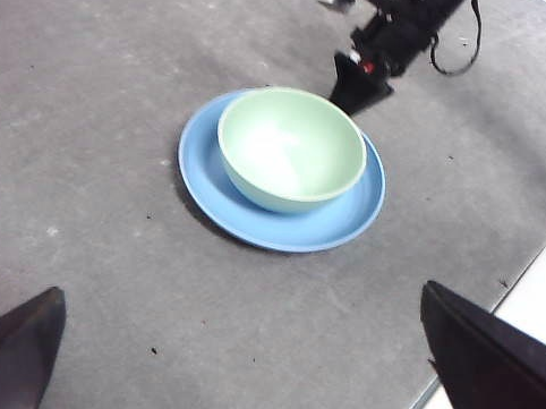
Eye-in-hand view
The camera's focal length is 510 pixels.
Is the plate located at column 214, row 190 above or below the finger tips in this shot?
In the shot, the plate located at column 214, row 190 is above the finger tips.
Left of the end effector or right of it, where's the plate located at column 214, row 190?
Left for the plate located at column 214, row 190.
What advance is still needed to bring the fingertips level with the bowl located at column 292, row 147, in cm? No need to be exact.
Something like 40 centimeters.
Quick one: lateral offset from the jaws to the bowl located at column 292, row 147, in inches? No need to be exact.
Best guess: 2 inches right.
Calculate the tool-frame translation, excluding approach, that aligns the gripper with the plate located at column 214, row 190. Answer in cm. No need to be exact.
Move 3 centimeters left and 11 centimeters down.
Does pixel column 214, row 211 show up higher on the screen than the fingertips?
Yes.
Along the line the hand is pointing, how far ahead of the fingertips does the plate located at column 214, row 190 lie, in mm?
341 millimeters or so.
